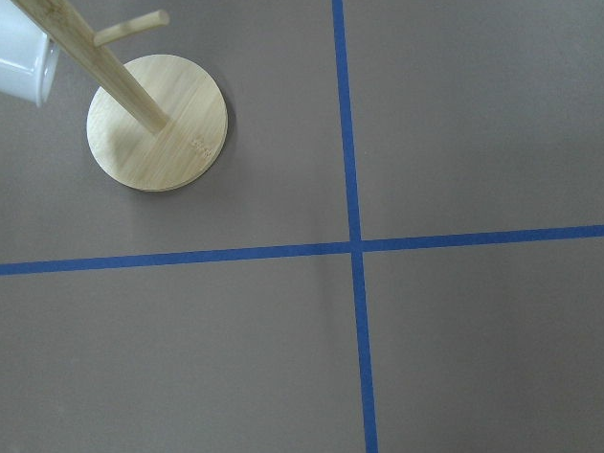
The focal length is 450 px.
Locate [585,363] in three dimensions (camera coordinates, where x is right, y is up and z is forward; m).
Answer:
(0.237, -0.115, 0.370)

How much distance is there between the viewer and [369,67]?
41.3 centimetres

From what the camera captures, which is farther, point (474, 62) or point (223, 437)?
point (474, 62)

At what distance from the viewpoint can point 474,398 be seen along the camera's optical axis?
1.215ft

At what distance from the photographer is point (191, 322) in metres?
0.389

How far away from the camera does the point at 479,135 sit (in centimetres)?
40.0

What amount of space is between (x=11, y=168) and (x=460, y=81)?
0.425 m

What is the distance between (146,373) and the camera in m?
0.385

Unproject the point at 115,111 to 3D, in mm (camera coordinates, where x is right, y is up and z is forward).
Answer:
(-170, 105, 407)

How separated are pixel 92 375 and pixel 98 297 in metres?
0.068

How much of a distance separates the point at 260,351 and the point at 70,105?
291 mm

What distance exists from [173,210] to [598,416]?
402 mm

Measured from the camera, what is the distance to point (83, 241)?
404 mm

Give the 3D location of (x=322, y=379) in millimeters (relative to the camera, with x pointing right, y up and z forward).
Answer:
(17, -130, 378)

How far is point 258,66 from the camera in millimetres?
419

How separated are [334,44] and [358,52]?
0.024 m

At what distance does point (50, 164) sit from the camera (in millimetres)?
415

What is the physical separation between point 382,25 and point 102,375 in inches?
15.96

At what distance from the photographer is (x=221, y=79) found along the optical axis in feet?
1.374

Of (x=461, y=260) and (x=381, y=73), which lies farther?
(x=381, y=73)

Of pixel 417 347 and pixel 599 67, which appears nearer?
pixel 417 347
